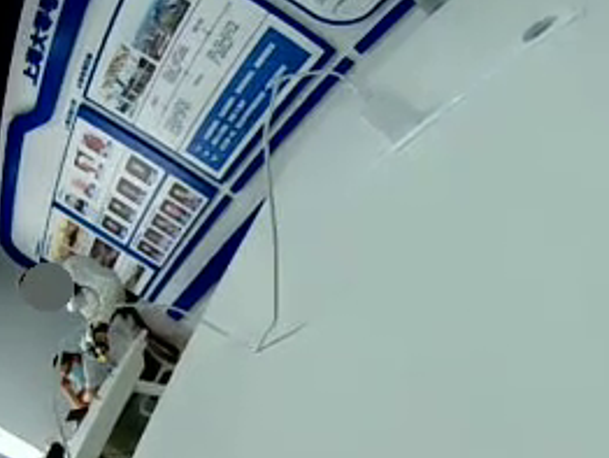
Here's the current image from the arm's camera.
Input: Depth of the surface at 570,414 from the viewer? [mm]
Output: Roughly 127 mm from the viewpoint.
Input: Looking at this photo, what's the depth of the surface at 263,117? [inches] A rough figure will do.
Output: Its depth is about 102 in.
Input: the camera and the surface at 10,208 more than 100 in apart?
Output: yes
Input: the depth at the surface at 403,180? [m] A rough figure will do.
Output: 0.41 m from the camera.
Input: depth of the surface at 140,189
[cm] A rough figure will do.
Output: I'd say 315 cm.
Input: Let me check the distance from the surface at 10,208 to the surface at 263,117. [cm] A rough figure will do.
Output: About 244 cm, straight-line.
